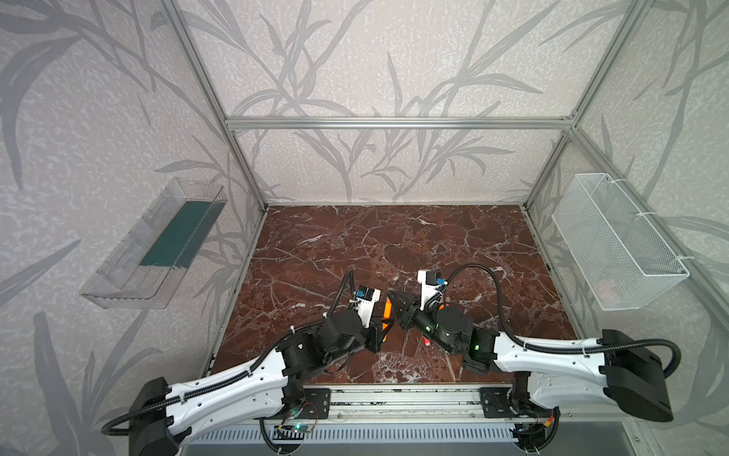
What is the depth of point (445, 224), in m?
1.170
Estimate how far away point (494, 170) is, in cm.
115.5
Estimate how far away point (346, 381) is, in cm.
79.4
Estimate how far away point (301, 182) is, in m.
1.192
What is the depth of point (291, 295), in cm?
96.5
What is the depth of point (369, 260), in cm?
105.3
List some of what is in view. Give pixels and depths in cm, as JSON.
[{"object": "aluminium base rail", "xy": [456, 403], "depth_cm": 76.7}, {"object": "white wire mesh basket", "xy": [619, 268], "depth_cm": 78.5}]
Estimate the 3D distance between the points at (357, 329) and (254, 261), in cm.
66.4
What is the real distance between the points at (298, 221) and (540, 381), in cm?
97.9
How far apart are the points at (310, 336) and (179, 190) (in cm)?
56.9
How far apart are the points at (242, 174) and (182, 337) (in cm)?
60.7
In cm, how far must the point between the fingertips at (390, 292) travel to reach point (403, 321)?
9.5
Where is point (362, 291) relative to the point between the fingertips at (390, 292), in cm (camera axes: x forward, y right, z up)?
-7.0, -6.7, 2.0
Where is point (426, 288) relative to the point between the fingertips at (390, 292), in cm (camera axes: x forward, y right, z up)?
-7.2, 8.2, 2.6
